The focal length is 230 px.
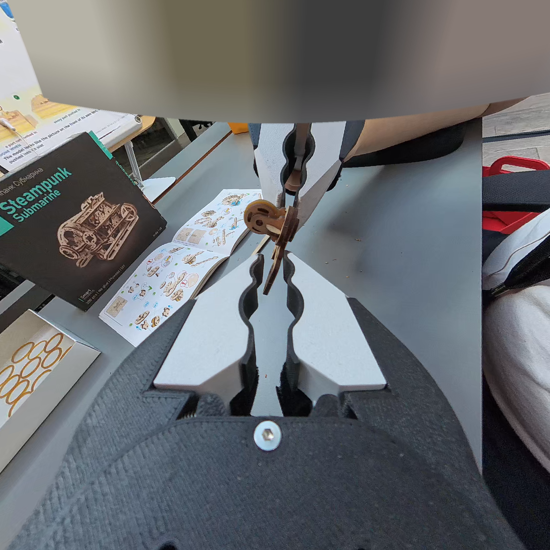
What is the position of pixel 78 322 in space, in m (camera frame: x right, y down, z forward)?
(-0.287, 0.069, 0.338)

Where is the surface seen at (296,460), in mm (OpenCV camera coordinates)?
(4, 37, 47)

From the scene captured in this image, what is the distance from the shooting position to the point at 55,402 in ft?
0.81

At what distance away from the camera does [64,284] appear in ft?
1.05

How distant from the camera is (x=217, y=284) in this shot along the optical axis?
4.11 inches

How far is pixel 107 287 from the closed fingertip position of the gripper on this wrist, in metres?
0.34

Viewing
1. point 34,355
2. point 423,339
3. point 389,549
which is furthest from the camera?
point 34,355

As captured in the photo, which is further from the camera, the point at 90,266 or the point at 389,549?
the point at 90,266

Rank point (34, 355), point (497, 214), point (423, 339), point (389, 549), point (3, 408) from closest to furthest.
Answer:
point (389, 549) → point (423, 339) → point (3, 408) → point (34, 355) → point (497, 214)

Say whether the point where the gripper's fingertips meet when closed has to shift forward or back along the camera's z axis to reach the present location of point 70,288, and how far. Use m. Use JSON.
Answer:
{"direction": "forward", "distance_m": 0.175}

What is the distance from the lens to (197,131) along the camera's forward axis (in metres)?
3.51

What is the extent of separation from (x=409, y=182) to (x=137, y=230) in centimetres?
42.0

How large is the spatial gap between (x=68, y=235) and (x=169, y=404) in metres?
0.37

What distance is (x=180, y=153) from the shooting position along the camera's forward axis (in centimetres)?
74.2

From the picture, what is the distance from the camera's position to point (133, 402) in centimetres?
6.0

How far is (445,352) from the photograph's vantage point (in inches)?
6.54

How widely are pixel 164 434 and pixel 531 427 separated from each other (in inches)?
11.15

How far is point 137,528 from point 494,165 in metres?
1.30

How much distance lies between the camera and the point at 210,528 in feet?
0.13

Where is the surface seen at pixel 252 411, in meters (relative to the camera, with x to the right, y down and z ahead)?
(-0.018, 0.108, 0.183)

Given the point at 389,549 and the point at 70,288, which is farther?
the point at 70,288

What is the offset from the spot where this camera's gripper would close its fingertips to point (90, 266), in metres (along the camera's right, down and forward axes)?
(-0.273, 0.001, 0.191)

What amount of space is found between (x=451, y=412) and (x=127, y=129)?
2.045 ft

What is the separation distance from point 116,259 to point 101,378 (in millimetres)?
193

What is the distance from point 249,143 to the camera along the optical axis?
0.59 meters

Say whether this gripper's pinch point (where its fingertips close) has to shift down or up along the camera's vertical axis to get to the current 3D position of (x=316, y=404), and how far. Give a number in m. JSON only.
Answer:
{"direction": "down", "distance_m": 0.047}

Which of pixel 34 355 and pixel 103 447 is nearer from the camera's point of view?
pixel 103 447
